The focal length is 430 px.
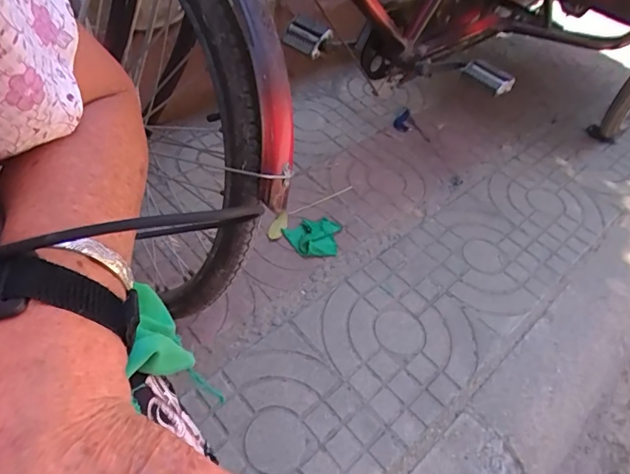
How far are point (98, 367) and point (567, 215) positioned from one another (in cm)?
110.6

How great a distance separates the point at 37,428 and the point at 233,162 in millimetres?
380

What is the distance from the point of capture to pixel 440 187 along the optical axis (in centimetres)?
104.7

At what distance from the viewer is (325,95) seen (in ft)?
3.84

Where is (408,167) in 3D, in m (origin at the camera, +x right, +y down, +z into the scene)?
(0.230, -0.172, 1.059)

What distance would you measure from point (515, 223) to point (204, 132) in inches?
29.10

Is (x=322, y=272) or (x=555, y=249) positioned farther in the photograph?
(x=555, y=249)

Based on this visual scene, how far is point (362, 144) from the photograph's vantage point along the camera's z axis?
1.07 metres

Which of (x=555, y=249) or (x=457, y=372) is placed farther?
(x=555, y=249)

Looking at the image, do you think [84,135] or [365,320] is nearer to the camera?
[84,135]

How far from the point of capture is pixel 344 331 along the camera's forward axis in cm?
79.2

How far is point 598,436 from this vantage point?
0.79m

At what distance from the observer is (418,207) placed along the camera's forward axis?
3.285ft

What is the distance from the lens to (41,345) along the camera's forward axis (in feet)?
0.55

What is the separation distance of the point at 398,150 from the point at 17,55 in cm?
96.8

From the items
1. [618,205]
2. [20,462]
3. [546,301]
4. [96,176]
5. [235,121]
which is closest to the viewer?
[20,462]

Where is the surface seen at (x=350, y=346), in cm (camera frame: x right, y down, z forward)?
(6.4, 19.6, 76.9)

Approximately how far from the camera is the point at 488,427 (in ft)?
2.32

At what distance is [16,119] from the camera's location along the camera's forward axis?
0.21 m

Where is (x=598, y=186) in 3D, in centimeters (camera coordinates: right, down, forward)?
(73.7, -13.2, 111.7)

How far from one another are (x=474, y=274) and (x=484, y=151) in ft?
1.24

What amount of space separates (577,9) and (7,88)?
1.31 m

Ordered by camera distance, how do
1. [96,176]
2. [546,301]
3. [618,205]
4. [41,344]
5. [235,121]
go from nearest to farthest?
[41,344], [96,176], [235,121], [546,301], [618,205]
